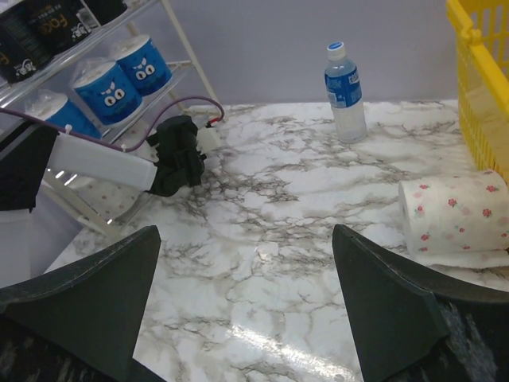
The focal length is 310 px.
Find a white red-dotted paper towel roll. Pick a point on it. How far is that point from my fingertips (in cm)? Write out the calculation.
Where the fingertips would meet: at (243, 234), depth ≈ 14.9 cm
White red-dotted paper towel roll: at (455, 215), depth ≈ 38.9 cm
Forward = object depth - fingertip depth = 38.9 - 14.9 = 24.0 cm
Right of the fingertips ≈ 25.6 cm
Down from the fingertips ≈ 0.9 cm
Straight-line distance = sqrt(forward^2 + right^2 + down^2) = sqrt(24.0^2 + 25.6^2 + 0.9^2) = 35.1 cm
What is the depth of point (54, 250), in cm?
79.6
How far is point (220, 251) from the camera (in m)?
0.607
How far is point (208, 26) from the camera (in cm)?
80.9
